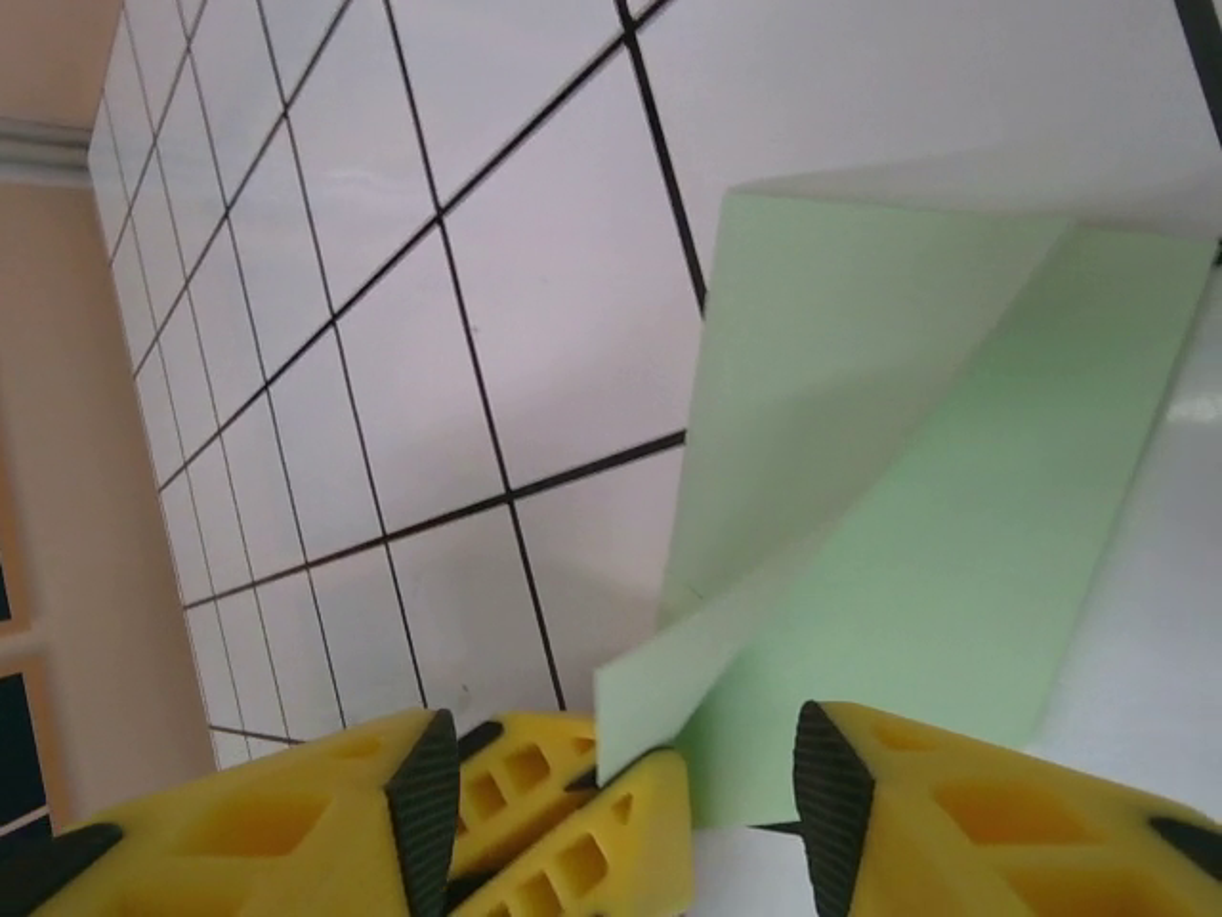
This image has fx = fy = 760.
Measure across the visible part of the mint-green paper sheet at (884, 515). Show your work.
Physical size ≈ 9.2 cm
Endpoints: (686, 462), (1092, 572)
Apparent size = √((1092 − 686)² + (572 − 462)²) = 421 px
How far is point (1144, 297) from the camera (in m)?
0.118
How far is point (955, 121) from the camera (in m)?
0.134
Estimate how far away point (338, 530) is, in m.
0.363
